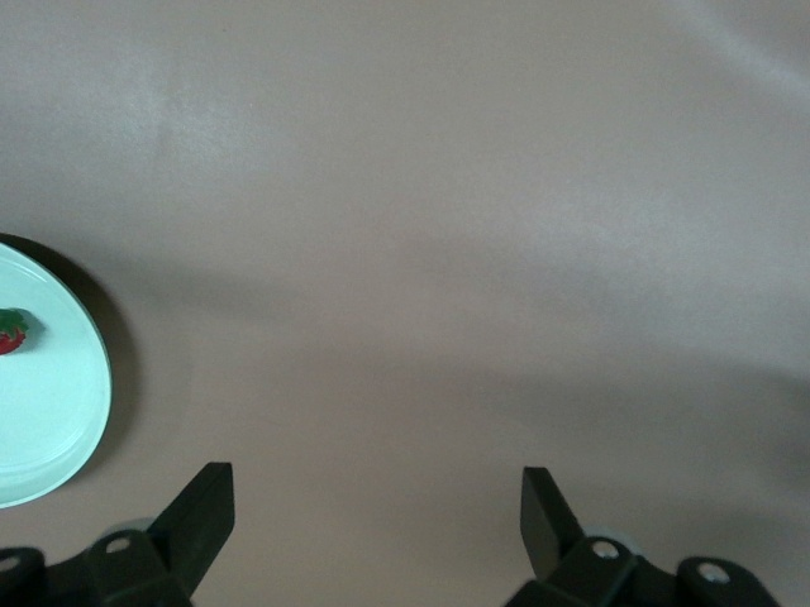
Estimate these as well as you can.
(1) If the image were flipped top to bottom before planning, on which side, left or right, would the strawberry near (13, 325) appear?
Solution: Left.
(2) Which sideways direction, left or right, would not bring the gripper nearer to the strawberry near (13, 325) as the camera sees it?
Solution: Right.
